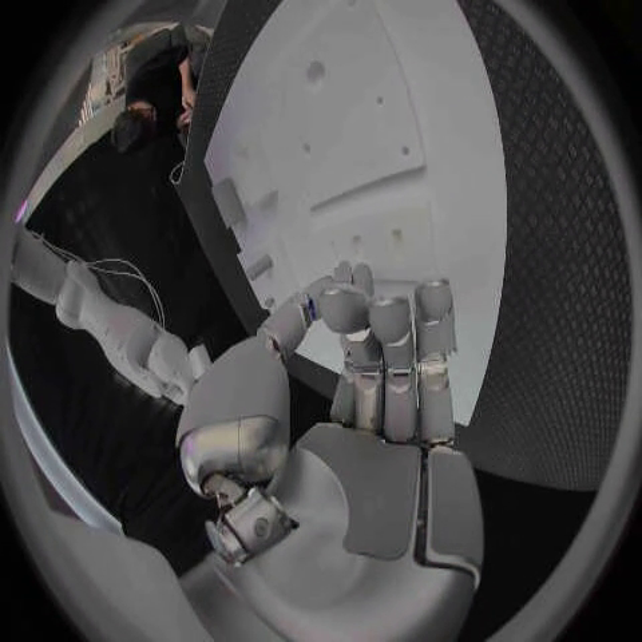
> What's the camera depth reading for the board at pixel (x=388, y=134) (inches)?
It's about 3.5 inches away.
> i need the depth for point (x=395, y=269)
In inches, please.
Estimated at 5.5 inches.
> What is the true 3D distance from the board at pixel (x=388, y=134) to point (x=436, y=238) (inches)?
I'd say 2.6 inches.
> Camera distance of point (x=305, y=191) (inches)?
6.2 inches, roughly.
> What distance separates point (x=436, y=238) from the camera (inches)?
Roughly 4.4 inches.
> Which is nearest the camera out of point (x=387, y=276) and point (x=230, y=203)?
The nearer one is point (x=387, y=276).
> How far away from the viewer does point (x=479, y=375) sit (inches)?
The camera is 5.4 inches from point (x=479, y=375).
